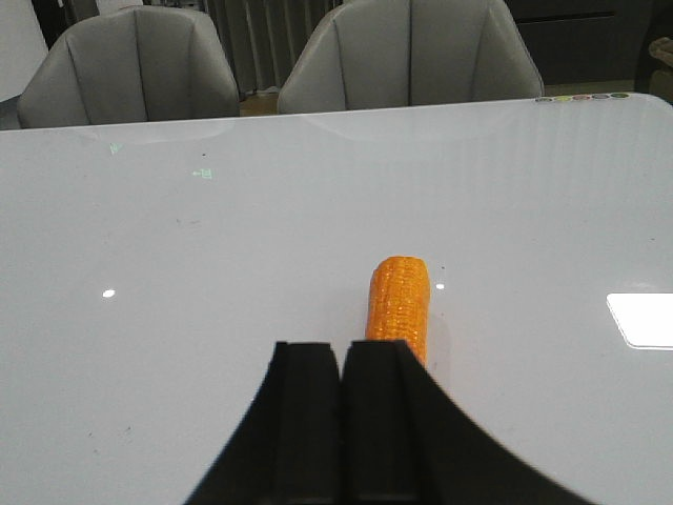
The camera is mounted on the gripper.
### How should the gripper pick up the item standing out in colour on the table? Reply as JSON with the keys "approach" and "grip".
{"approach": "open the fingers and line them up with its long sides", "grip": "close gently across its narrow width near the middle"}

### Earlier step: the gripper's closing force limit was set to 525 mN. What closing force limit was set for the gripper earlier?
The closing force limit was set to 525 mN.

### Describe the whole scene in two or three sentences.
A bumpy orange object, which looks like a toy ear of corn, sits on a large pale tabletop just beyond the dark gripper fingers. A bright white rectangular patch is at the right edge of the table. Grey padded chairs stand along the far side.

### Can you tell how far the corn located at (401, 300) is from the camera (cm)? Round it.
roughly 34 cm

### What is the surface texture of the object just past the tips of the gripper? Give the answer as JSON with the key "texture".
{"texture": "covered in small raised bumps, like kernels"}

